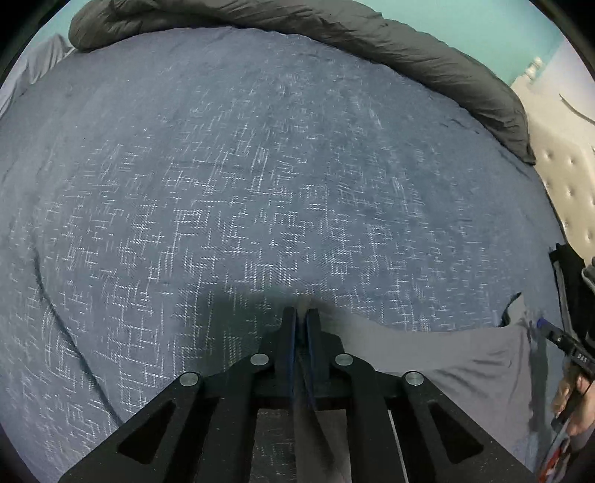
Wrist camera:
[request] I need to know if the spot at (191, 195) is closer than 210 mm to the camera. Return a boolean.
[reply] True
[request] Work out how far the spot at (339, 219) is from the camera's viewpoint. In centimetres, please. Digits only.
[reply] 17.4
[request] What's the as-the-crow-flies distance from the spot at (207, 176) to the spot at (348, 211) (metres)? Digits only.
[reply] 0.115
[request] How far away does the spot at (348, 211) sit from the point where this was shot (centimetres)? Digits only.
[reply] 18.0
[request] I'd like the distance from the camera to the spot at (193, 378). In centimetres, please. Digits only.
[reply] 6.3
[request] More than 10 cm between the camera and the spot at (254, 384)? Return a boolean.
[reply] False
